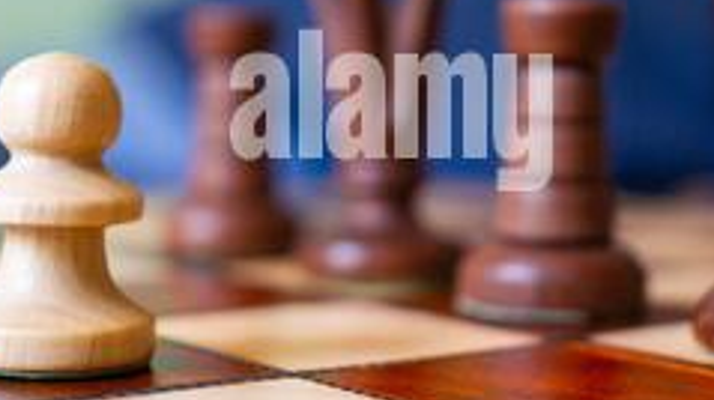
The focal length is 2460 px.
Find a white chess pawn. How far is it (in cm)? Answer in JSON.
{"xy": [52, 234], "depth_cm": 36.0}
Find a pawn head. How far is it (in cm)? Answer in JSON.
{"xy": [58, 105], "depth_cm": 35.8}
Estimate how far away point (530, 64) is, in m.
0.424
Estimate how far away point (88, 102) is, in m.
0.361
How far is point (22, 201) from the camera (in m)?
0.356
